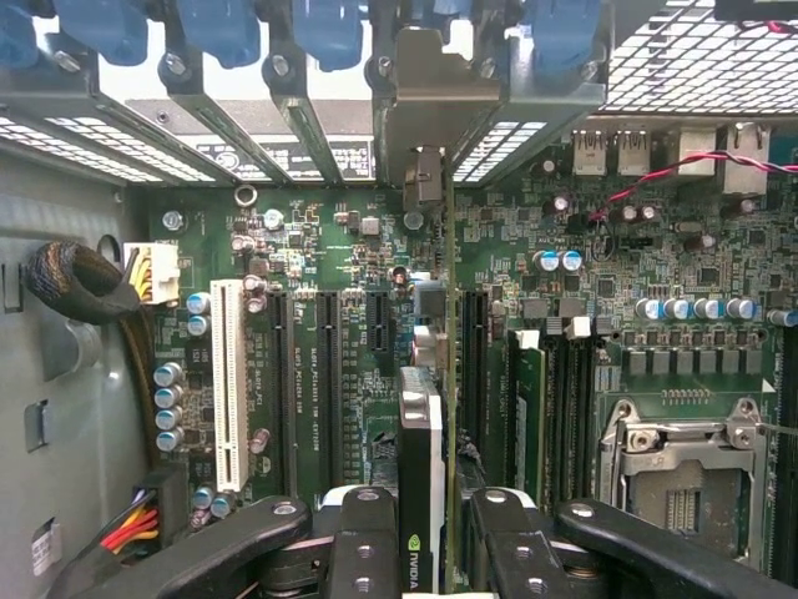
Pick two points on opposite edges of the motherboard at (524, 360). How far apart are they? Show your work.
Physical size ~ 27.2 cm
Edges: (157, 340), (779, 374)
Size in pixels = sqrt((779 - 157)**2 + (374 - 340)**2) = 623 px
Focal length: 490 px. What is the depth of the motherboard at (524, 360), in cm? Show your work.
Depth = focal length * physical size / size in pixels = 490 * 27.2 / 623 = 21.4 cm
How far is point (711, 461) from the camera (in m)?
0.21
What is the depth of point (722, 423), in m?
0.21
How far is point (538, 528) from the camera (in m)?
0.09
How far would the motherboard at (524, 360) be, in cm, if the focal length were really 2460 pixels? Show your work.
Depth = focal length * physical size / size in pixels = 2460 * 27.2 / 623 = 107.4 cm
